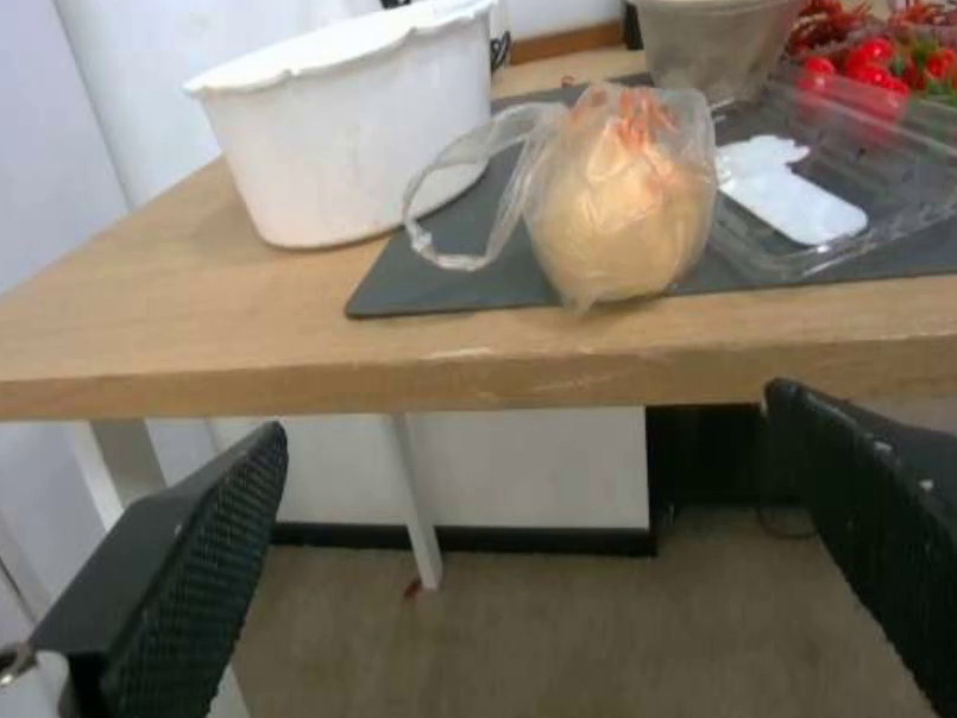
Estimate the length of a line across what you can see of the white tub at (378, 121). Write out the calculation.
True span ≈ 18.3 cm
Edges: (232, 170), (489, 84)
Apparent span = √((489 - 232)² + (170 - 84)²) = 271 px
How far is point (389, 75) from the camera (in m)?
0.342
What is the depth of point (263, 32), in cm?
91.4
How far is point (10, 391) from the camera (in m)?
0.359
